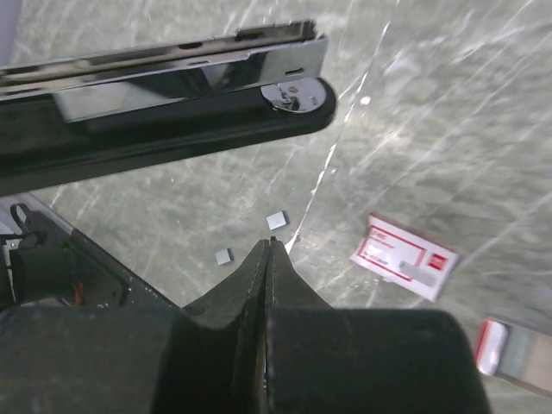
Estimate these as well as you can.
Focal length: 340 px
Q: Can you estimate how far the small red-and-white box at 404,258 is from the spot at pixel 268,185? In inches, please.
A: ~5.2 inches.
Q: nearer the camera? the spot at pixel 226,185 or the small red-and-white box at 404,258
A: The small red-and-white box at 404,258.
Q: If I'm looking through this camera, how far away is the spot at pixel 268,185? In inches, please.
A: ~12.1 inches.
